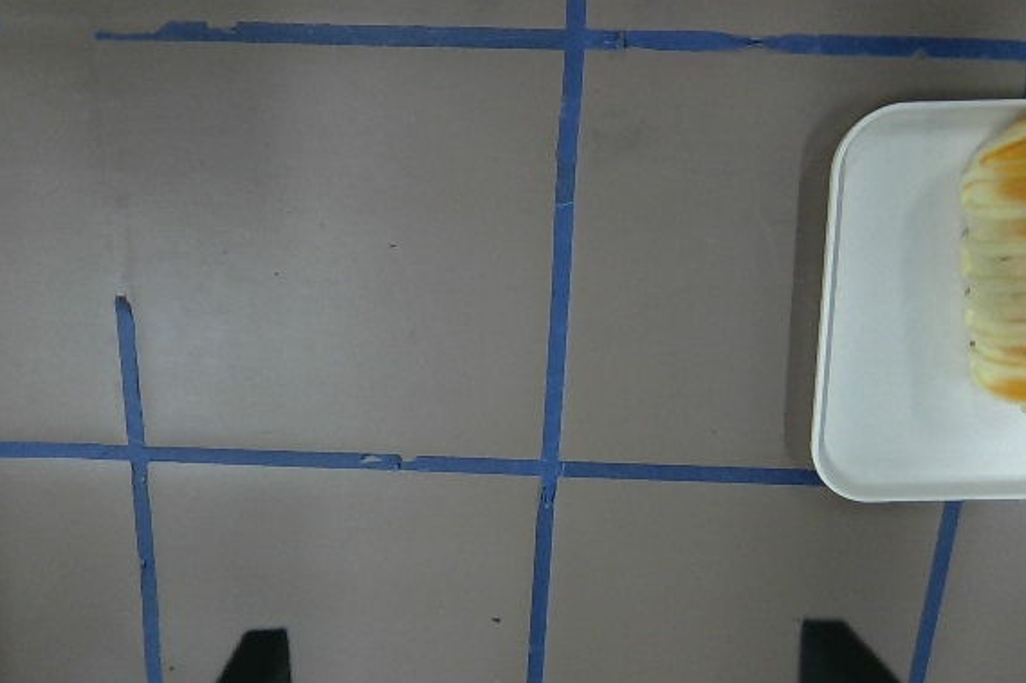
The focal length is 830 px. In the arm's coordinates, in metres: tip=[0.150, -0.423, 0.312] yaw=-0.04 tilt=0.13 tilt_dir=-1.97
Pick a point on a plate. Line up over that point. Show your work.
Plate: at (904, 429)
Where the gripper would land: (525, 326)
Gap right in the image ≈ 0.217 m
Gap up in the image ≈ -0.064 m
Image right, in the arm's axes = (cos(yaw), sin(yaw)) = (cos(-0.04), sin(-0.04)) = (0.999, -0.040)
Image up, in the arm's axes = (-sin(yaw), cos(yaw)) = (0.040, 0.999)
Move = gap right × image right + gap up × image up = 0.217 × (0.999, -0.040) + (-0.064) × (0.040, 0.999) = (0.214, -0.073) m
New position = tip + move = (0.150, -0.423) + (0.214, -0.073) = (0.364, -0.496) m
Length of the move = √(0.214² + (-0.073)²) = 0.226 m
Lined up before the move (within 0.02 m)? 0.226 ≥ 0.02, so no
